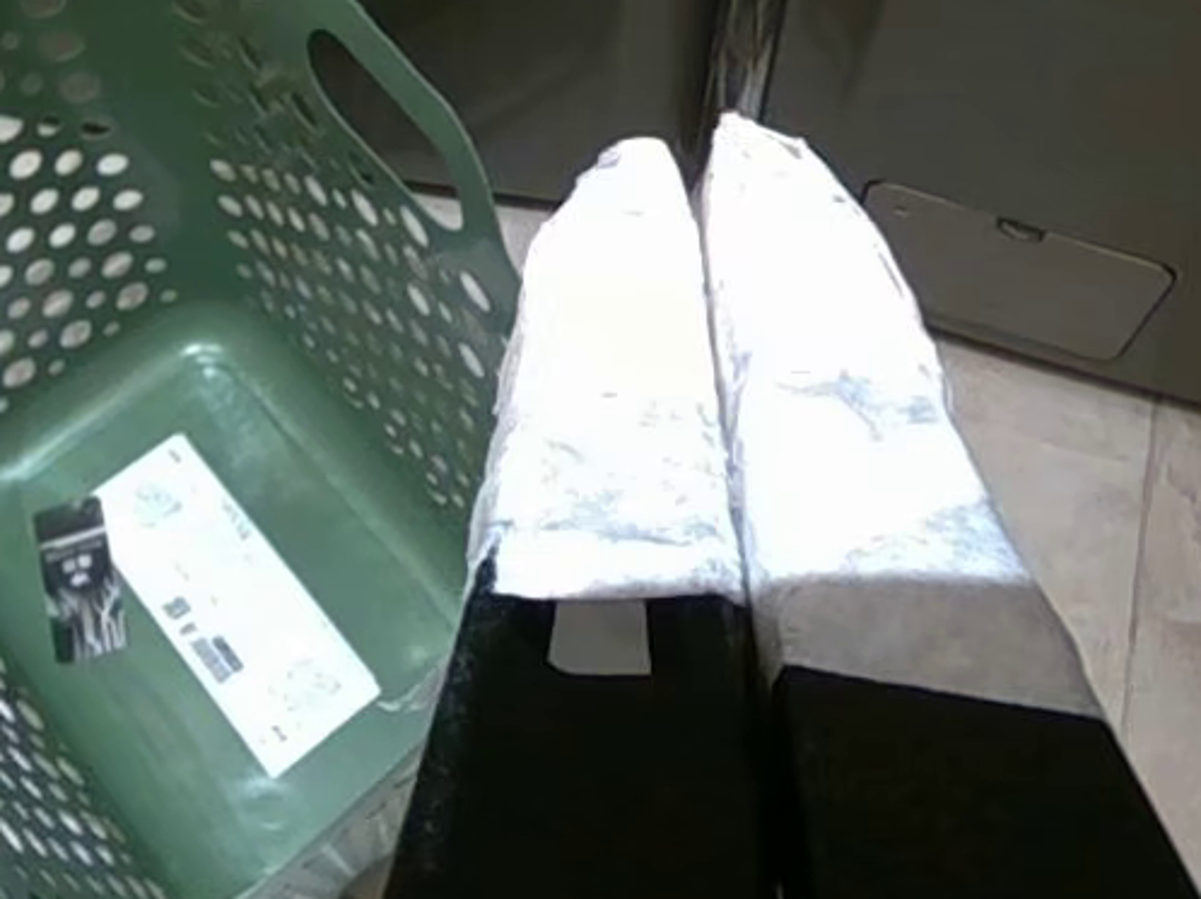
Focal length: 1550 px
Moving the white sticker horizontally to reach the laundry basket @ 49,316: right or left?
left
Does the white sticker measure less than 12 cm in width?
yep
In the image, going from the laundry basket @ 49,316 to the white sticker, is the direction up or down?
down
